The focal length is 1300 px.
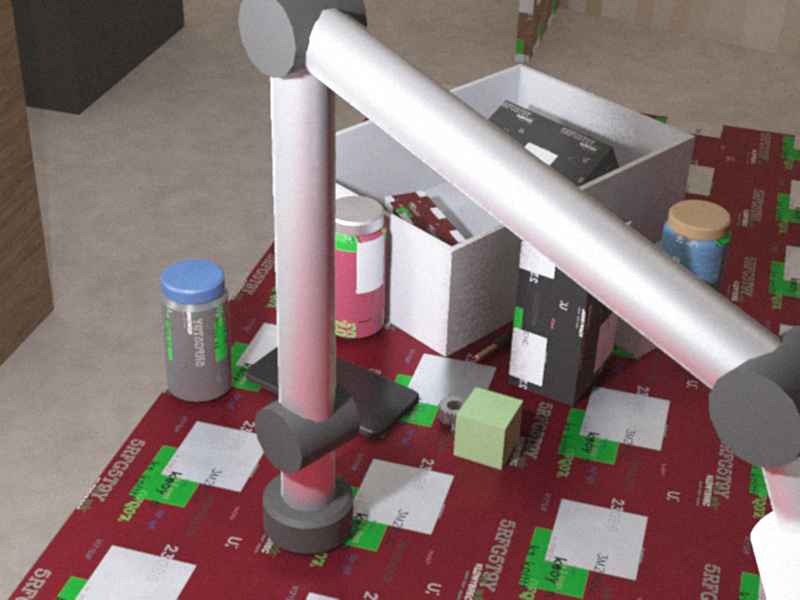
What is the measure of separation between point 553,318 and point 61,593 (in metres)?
0.484

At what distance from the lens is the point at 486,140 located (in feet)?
2.461

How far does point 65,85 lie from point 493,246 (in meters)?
2.523

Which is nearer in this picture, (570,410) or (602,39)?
(570,410)

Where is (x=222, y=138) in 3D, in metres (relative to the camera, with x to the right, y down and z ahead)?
(-0.473, -0.430, 3.455)

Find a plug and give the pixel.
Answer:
(495, 346)

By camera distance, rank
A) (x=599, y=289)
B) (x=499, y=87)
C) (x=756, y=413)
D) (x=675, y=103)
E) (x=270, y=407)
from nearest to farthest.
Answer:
(x=756, y=413) → (x=599, y=289) → (x=270, y=407) → (x=499, y=87) → (x=675, y=103)

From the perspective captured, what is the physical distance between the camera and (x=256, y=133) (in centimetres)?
348.6

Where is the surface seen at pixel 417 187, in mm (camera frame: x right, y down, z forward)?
(21, -133, 1537)

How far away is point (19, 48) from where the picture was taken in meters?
3.486

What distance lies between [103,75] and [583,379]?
2.714 m

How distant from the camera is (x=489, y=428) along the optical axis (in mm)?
1115

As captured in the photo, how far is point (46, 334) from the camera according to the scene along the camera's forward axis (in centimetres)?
267.4

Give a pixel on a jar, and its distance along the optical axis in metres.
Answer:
[359,267], 1.240 metres

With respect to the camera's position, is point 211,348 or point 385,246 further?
point 385,246

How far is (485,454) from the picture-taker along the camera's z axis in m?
1.132

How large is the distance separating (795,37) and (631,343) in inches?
119.49

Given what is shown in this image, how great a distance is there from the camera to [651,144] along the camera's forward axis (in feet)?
4.824

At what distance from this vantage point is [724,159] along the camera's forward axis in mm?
1651
